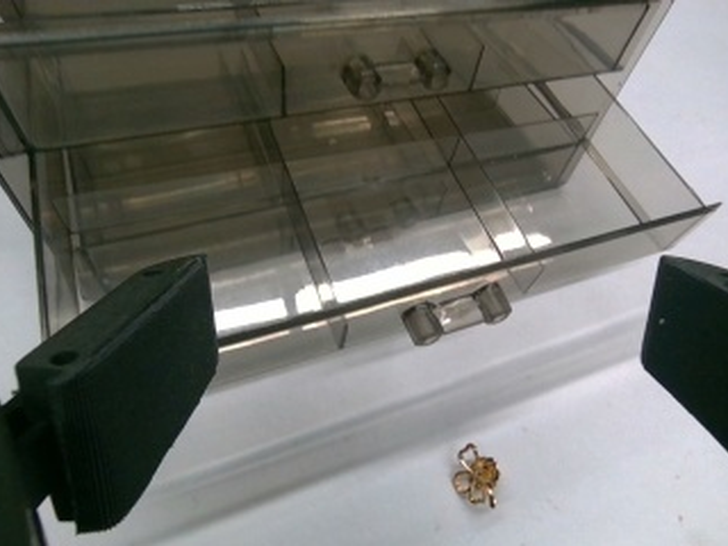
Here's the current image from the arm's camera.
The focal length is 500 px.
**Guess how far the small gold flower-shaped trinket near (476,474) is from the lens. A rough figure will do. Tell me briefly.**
The camera is separated from the small gold flower-shaped trinket near (476,474) by 0.17 m.

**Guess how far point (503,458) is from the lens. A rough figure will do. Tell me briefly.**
The camera is separated from point (503,458) by 0.18 m.

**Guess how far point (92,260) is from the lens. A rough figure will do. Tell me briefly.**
The camera is separated from point (92,260) by 0.18 m.

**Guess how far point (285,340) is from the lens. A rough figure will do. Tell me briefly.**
The camera is separated from point (285,340) by 0.14 m.

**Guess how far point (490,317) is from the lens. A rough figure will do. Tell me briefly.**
The camera is separated from point (490,317) by 0.16 m.

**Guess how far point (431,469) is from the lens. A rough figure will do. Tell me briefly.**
The camera is separated from point (431,469) by 0.17 m.

